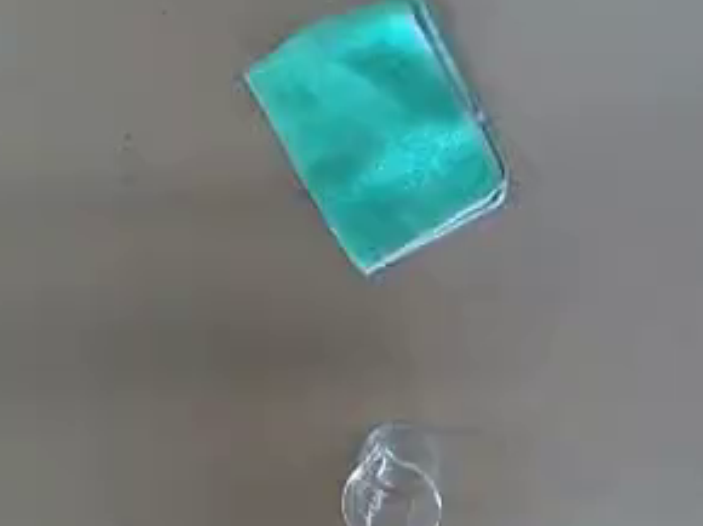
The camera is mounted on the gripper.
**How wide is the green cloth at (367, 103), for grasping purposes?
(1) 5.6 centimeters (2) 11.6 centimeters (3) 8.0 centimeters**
2

